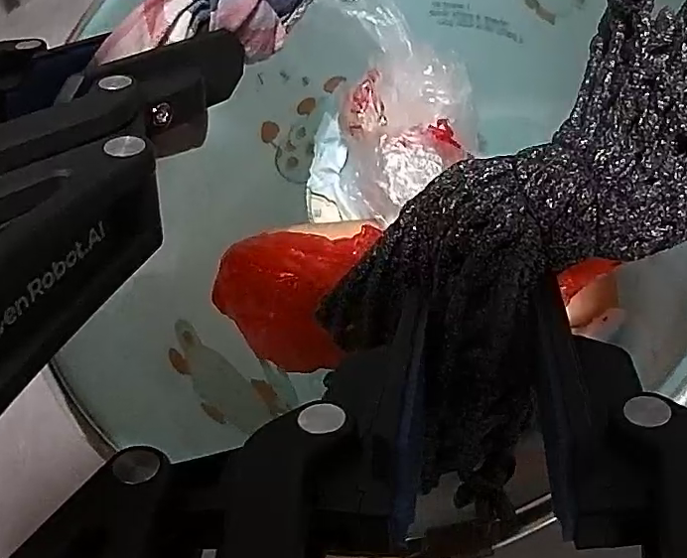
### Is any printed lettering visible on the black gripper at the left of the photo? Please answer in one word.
Yes

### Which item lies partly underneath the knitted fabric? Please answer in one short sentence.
A red plastic item lies partly underneath the knitted fabric.

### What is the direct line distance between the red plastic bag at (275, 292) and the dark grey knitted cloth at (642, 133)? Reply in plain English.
The vector from the red plastic bag at (275, 292) to the dark grey knitted cloth at (642, 133) has a length of 122 mm.

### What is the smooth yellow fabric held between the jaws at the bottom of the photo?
The fabric held between the jaws is not smooth and yellow; it is dark grey and has a knitted texture.

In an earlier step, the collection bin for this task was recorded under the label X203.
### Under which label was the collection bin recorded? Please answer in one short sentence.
The collection bin was recorded under the label X203.

